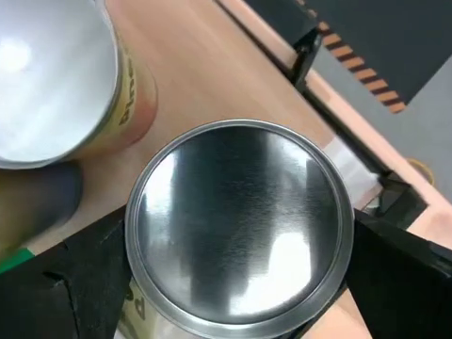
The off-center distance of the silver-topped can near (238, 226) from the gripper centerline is 0.1 in to the left.
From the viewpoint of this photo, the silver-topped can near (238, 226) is 3.7 in away.
